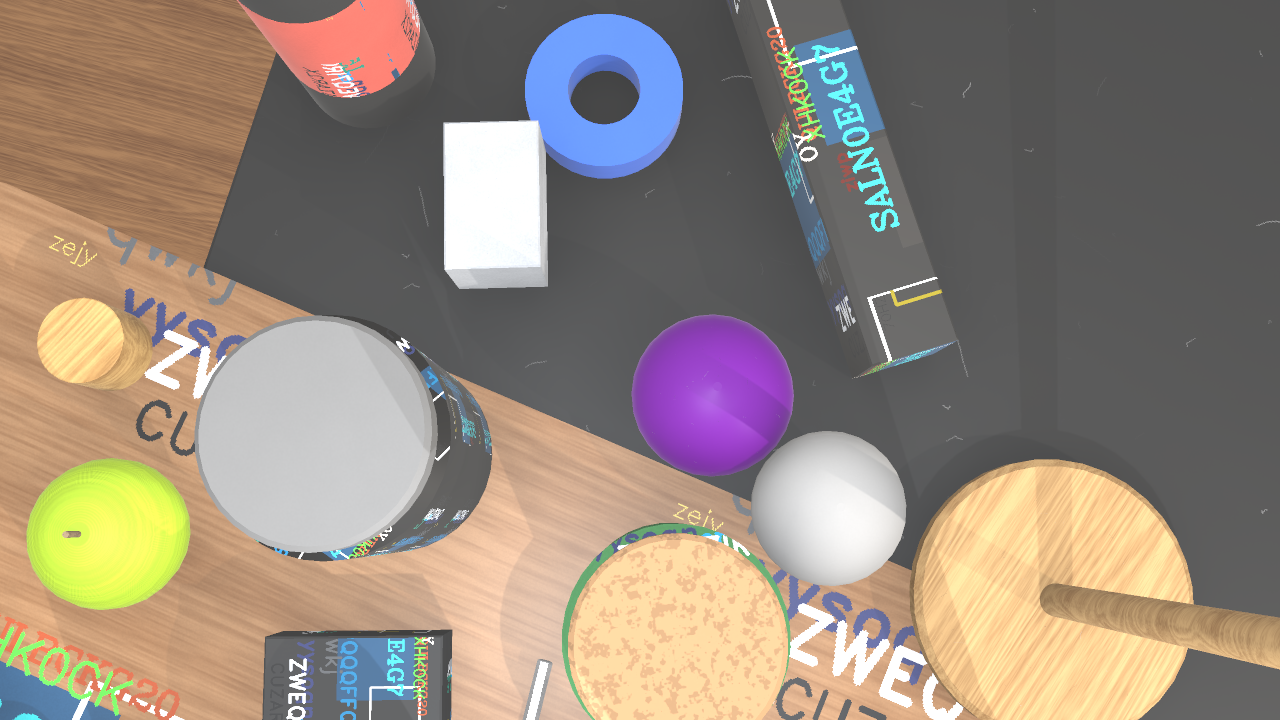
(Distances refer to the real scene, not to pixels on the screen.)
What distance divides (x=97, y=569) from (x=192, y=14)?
1.238 meters

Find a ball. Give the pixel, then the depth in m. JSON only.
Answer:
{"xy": [712, 395], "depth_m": 0.457}

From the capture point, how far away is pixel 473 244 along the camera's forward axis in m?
0.488

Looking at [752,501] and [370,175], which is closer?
[752,501]

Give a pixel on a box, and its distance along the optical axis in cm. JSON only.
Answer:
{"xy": [495, 204], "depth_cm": 49.1}

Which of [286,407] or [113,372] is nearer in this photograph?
[286,407]

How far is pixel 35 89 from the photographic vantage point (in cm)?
150.6

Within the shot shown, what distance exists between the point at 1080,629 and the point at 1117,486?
0.062 m

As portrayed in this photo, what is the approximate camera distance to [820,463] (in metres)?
0.461

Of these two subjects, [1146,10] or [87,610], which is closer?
[87,610]

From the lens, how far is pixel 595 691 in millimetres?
387

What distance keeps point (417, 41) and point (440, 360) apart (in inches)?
5.39

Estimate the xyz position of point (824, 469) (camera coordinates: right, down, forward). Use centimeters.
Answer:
(7.1, 4.2, 45.9)

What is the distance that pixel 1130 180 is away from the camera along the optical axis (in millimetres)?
537

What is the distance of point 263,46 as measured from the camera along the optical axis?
1.514 meters

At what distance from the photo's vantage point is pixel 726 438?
46.1 centimetres

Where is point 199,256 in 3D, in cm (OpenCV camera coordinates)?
(-54.8, -12.9, 147.8)

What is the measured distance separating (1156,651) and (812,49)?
289mm

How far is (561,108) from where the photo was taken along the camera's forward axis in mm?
522
